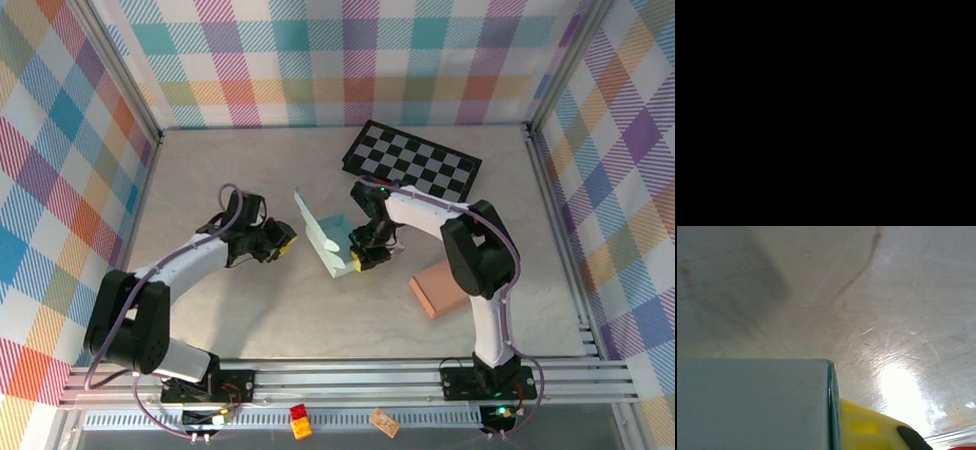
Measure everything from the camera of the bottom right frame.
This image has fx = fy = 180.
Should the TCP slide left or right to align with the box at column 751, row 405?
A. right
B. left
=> B
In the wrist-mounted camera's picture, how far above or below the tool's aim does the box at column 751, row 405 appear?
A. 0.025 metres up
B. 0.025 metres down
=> A
